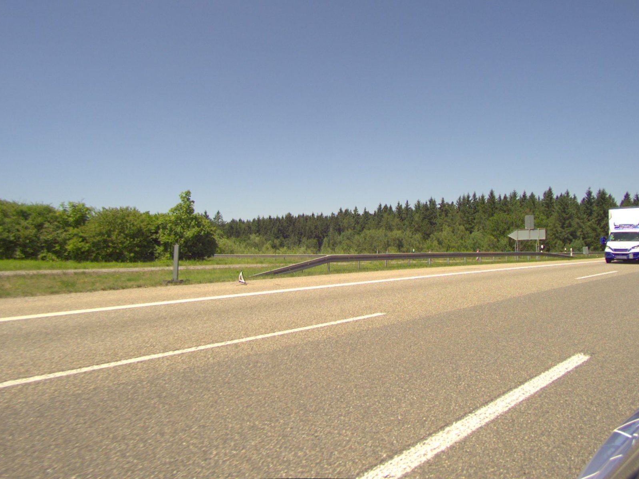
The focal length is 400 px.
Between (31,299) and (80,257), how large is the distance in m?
18.4

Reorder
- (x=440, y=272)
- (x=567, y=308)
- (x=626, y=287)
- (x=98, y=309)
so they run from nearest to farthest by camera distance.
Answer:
(x=98, y=309) → (x=567, y=308) → (x=626, y=287) → (x=440, y=272)

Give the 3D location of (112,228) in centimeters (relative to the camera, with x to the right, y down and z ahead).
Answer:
(-1331, -66, 2514)

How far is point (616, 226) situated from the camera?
1120 inches

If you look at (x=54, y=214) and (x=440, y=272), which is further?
(x=54, y=214)

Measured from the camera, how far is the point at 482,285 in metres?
12.6

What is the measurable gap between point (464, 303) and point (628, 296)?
4835mm

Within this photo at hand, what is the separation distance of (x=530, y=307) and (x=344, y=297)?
4.02 m

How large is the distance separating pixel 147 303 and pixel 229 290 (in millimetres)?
2590

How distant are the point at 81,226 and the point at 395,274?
20.4m

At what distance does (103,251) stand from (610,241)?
1353 inches

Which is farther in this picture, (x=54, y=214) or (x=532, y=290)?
(x=54, y=214)

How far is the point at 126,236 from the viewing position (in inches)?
1020

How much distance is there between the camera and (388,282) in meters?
13.3

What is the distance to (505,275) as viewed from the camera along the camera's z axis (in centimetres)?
1622

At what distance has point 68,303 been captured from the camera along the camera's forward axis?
8.66 m

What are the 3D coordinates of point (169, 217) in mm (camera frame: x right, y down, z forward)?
(-9696, -1356, 25388)

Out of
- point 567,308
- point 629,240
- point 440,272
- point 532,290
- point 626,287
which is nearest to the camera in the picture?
point 567,308

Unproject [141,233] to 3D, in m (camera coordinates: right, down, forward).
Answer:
(-11.92, -0.39, 26.14)

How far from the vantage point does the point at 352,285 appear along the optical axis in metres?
12.4

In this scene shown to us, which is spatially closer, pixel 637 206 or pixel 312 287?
pixel 312 287

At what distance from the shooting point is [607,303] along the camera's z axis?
9230mm

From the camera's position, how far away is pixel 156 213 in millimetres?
28081
